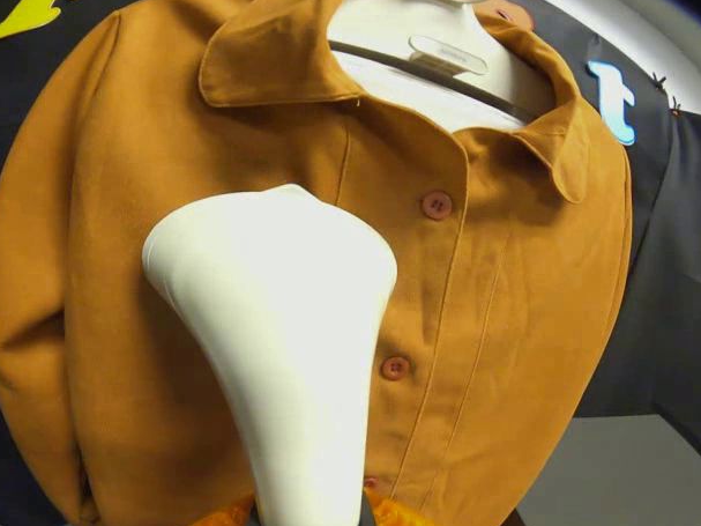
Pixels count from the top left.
Q1. Which one's nearer, the white garment steamer located at (283, 367) or the brown-orange shirt located at (120, 286)?
A1. The nearer to the camera, of the white garment steamer located at (283, 367) and the brown-orange shirt located at (120, 286), is the white garment steamer.

Q2. Which one's nearer, pixel (149, 101) or pixel (382, 405)?
A2. The nearer to the camera, of pixel (149, 101) and pixel (382, 405), is pixel (149, 101).

Q3. Which one's nearer, pixel (8, 341) or pixel (407, 61)?
A3. The nearer to the camera, of pixel (8, 341) and pixel (407, 61), is pixel (8, 341).

Q4. How far back from the lens is pixel (39, 208)? Report lengths in centimetres.
A4. Pixel (39, 208) sits 13.9 cm from the camera.

Q5. What distance separates pixel (202, 154) from the camera? Report lengths in centimetres.
A5. The z-distance from the camera to pixel (202, 154) is 15.8 cm.

Q6. Tell me if pixel (61, 327) is beyond 23 cm from the camera.
A6. no

Q7. I need the actual distance from the brown-orange shirt located at (120, 286) to the white garment steamer located at (283, 367), not the on-screen one. Report lengths in centimetres.
A7. The actual distance between the brown-orange shirt located at (120, 286) and the white garment steamer located at (283, 367) is close to 10.0 cm.

Q8. What is the direct line distance between pixel (61, 327) and pixel (8, 341)? Report lengths in centimetres.
A8. The distance separating pixel (61, 327) and pixel (8, 341) is roughly 3.3 cm.

